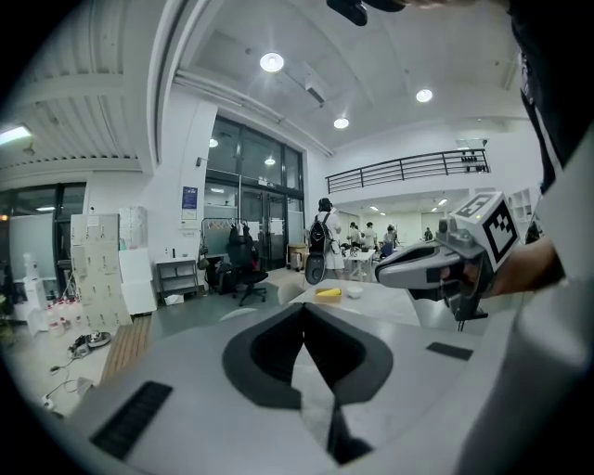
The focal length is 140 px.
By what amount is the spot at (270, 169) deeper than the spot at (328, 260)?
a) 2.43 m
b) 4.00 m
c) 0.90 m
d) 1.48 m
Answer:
a
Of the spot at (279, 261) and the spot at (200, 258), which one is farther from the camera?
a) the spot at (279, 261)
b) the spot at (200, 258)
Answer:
a
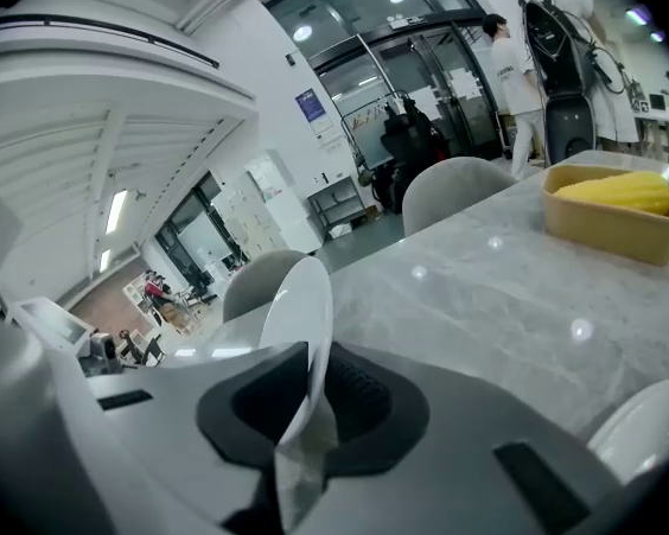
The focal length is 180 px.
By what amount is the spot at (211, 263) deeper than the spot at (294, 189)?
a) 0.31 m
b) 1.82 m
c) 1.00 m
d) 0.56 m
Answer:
c
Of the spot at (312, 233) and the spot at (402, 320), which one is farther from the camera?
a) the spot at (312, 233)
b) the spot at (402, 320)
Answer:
a
